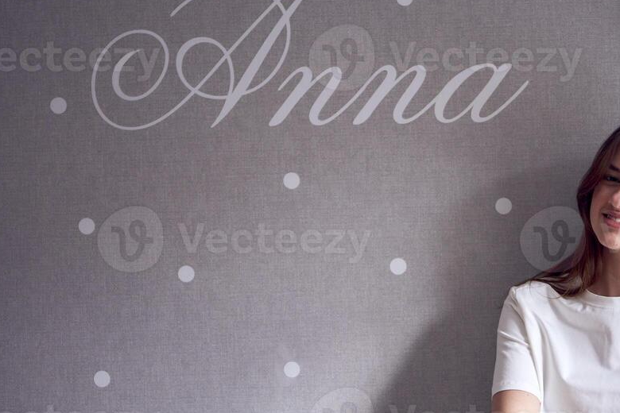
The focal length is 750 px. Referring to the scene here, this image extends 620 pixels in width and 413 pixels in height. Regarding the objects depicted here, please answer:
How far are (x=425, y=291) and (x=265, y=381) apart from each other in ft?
1.22

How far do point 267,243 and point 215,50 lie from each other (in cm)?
40

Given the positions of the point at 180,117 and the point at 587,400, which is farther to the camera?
the point at 180,117

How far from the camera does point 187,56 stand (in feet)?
5.17

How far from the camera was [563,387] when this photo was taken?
4.34 feet

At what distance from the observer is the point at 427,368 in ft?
4.81

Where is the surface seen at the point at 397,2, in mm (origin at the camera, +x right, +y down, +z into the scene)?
(177, -404, 1516)

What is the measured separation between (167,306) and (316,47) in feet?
1.98

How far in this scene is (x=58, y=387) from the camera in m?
1.57

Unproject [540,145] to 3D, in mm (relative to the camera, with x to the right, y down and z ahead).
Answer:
(458, -121, 1459)

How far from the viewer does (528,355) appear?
1.33m

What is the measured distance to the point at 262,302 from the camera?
4.99 ft

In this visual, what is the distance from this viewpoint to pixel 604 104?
1447 mm

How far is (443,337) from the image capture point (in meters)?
1.47

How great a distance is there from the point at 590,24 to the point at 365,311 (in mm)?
725

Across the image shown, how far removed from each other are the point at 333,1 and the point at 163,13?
345 millimetres

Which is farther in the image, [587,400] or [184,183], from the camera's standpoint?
[184,183]

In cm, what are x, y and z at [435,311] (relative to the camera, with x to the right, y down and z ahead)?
(25, 21, 147)

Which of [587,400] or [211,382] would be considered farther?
[211,382]

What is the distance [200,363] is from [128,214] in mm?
334

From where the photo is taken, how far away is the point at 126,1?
5.25 ft
